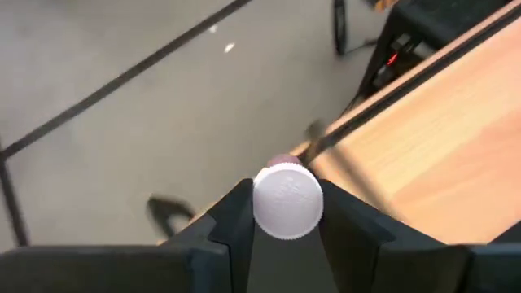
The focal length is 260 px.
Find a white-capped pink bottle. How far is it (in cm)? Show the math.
Pixel: (286, 200)
Edge pixels: (259, 172), (312, 229)
Span in the image = √((312 − 259)² + (229 − 172)²) = 78 px
Real span ≈ 2.8 cm
Depth = focal length × real span ÷ span in the image = 260 × 2.8 ÷ 78 = 9.3 cm
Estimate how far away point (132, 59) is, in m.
1.589
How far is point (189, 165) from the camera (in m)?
1.341
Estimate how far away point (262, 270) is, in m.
0.359
